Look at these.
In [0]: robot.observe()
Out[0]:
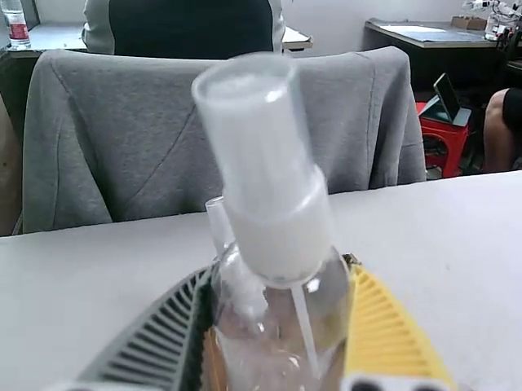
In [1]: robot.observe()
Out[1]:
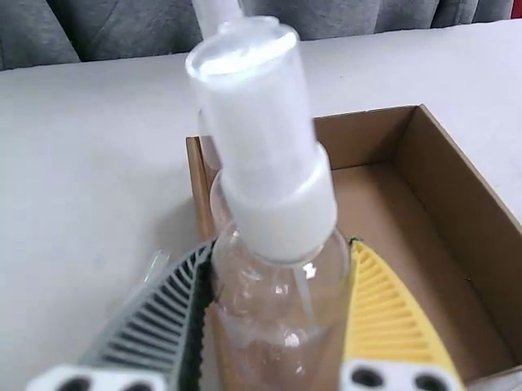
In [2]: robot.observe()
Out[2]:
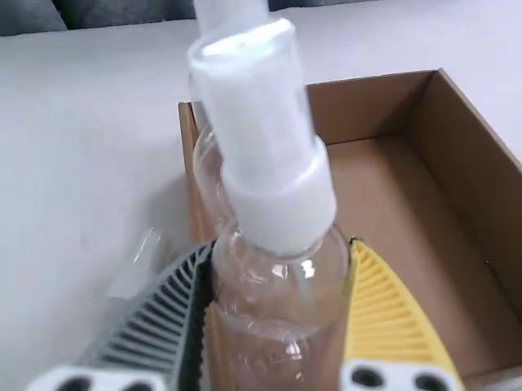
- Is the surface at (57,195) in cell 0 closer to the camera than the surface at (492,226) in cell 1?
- no
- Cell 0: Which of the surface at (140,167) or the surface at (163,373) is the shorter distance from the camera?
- the surface at (163,373)
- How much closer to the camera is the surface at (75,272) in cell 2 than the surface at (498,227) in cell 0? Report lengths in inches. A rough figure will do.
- 8 inches
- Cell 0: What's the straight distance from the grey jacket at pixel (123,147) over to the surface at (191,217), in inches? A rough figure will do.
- 5 inches
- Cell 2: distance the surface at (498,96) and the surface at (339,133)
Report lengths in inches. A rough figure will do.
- 6 inches
